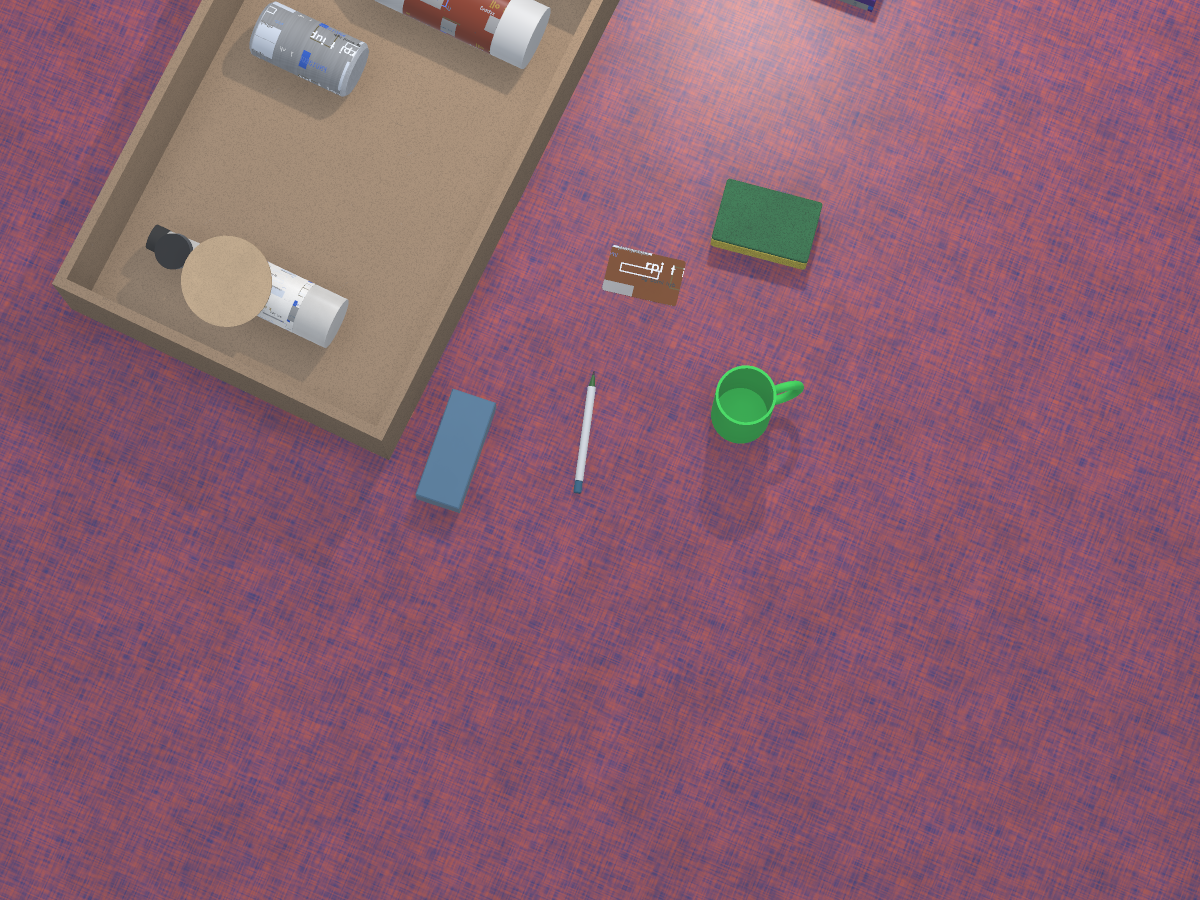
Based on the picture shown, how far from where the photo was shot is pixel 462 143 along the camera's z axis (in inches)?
128.04

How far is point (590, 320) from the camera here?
3.219m

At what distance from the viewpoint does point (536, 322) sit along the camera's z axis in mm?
3219

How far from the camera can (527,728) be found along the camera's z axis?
313.7cm

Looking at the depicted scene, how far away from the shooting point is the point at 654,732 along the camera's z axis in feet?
10.293

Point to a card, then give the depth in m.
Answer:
(644, 275), 3.228 m

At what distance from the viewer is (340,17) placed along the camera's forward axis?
3.278 meters

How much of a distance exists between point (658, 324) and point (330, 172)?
412mm

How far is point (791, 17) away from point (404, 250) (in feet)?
1.712

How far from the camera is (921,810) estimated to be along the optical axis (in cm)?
312.4

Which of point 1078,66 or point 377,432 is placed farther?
point 1078,66

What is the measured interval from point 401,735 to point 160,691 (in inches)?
10.64

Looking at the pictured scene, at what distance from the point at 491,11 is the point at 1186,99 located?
802 mm

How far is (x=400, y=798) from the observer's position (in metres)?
3.123

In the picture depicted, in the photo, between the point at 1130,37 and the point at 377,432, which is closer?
the point at 377,432

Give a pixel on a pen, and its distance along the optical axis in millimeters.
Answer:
(585, 436), 3187 millimeters

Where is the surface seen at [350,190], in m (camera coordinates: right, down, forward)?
(-0.283, -0.295, 3.241)

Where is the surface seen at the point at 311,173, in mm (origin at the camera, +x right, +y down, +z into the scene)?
(-328, -314, 3245)
